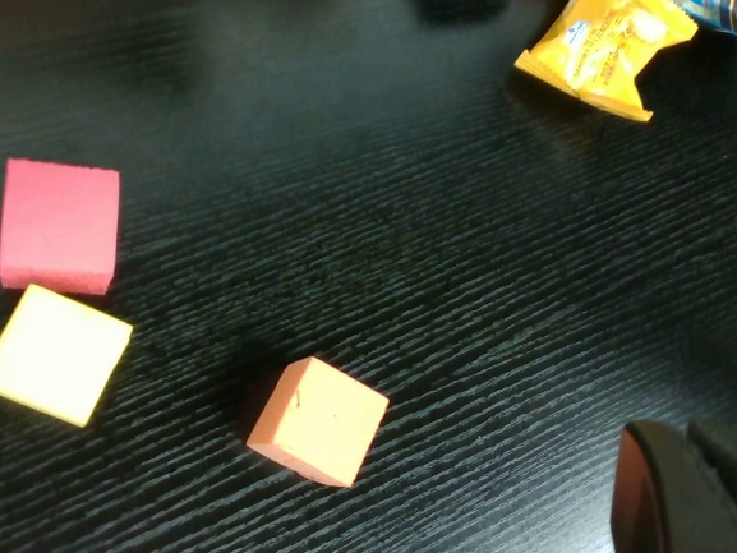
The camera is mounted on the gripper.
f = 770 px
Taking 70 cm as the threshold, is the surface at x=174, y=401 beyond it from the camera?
Nope
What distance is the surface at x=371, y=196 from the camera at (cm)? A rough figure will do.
Estimated at 36 cm.
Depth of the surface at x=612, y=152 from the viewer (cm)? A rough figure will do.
It's about 42 cm away.
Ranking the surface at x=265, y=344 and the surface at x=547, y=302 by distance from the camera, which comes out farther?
My answer is the surface at x=547, y=302.
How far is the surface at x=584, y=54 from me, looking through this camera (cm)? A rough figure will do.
It's roughly 41 cm from the lens.
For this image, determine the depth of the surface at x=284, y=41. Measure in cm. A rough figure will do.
It's roughly 36 cm from the lens.
